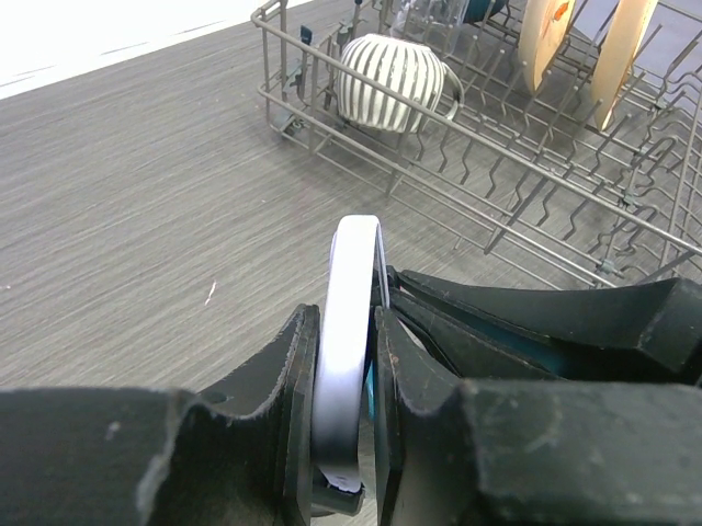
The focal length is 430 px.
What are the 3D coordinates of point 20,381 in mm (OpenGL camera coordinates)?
(-268, -94, -344)

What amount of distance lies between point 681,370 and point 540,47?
454 mm

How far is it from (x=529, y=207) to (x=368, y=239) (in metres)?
0.421

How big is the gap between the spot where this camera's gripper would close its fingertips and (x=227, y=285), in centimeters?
27.9

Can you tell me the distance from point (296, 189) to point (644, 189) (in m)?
0.413

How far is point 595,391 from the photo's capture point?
3.6 cm

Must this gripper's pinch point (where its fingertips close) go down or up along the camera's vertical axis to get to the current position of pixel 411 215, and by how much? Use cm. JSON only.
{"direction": "up", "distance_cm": 7.2}

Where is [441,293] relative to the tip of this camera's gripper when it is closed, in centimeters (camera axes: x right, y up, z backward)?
(3.9, 0.7, -2.2)

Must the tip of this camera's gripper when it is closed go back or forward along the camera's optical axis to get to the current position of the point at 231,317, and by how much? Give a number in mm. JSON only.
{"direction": "forward", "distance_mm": 242}

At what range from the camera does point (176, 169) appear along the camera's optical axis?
0.455m

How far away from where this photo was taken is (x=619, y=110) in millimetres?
586

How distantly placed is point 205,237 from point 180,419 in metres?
0.409

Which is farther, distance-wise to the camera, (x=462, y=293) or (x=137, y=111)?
(x=137, y=111)

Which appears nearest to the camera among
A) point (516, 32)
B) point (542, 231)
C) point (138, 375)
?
point (138, 375)

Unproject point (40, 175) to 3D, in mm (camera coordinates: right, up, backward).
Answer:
(-316, 91, -431)

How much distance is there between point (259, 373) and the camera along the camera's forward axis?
88 mm

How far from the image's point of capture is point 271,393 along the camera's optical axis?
75 mm

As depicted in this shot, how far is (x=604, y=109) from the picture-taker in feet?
1.511

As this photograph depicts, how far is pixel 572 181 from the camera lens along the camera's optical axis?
0.506 meters

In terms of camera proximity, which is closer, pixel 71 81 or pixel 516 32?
pixel 71 81

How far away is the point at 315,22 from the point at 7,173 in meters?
0.415

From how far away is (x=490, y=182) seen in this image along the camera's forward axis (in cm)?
50.1

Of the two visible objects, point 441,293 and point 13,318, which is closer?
point 441,293

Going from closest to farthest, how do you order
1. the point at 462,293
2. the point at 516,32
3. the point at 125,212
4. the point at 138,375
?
the point at 462,293 < the point at 138,375 < the point at 125,212 < the point at 516,32

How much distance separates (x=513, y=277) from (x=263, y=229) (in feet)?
0.859

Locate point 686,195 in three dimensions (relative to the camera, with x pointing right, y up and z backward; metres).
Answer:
(0.405, 0.085, -0.516)

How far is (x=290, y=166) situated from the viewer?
18.71 inches
